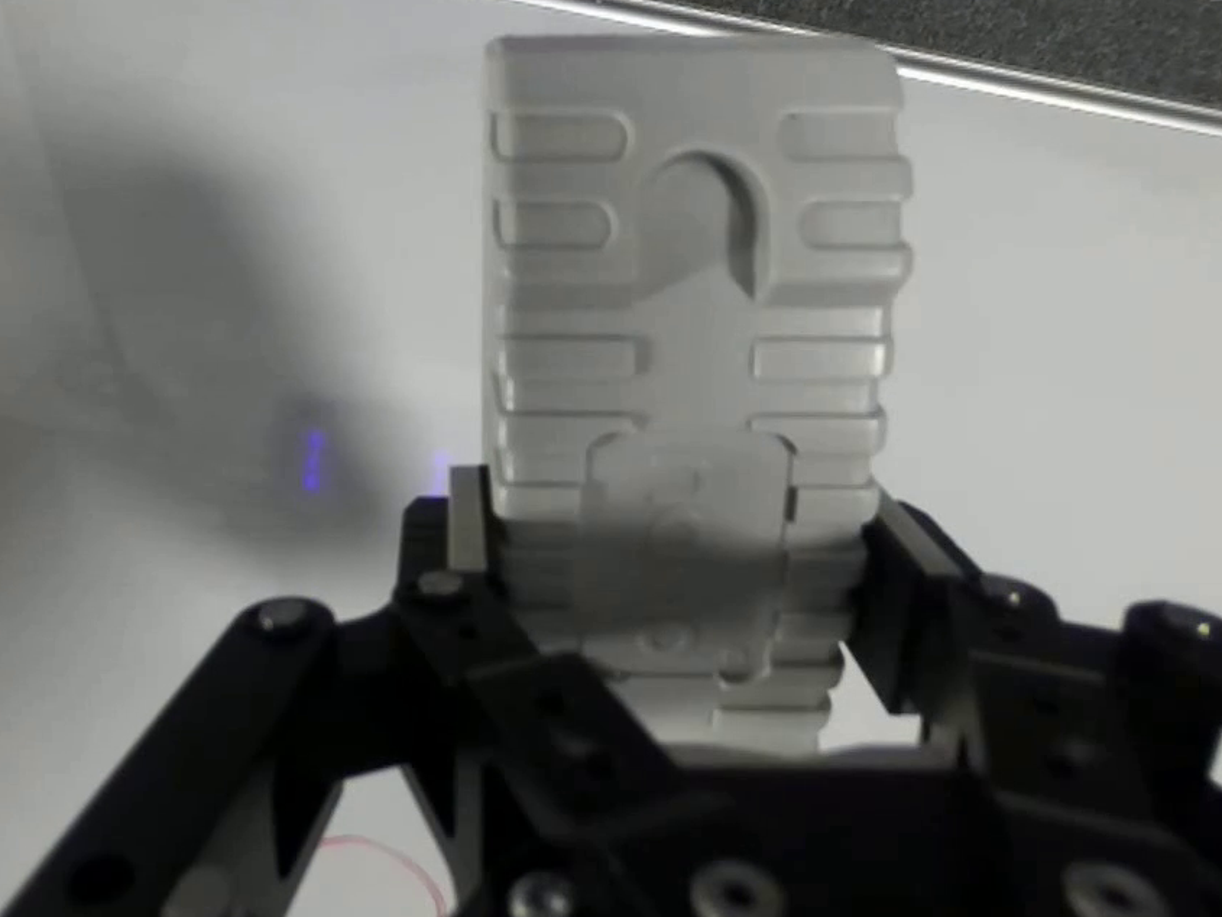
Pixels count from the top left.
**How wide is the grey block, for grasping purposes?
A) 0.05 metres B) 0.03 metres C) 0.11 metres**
A

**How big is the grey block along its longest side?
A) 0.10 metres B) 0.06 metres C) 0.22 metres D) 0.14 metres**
A

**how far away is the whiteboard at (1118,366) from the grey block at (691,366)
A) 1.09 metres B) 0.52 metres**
B

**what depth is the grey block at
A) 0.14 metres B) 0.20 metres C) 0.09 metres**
A

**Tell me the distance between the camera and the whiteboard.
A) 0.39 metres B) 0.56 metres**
B

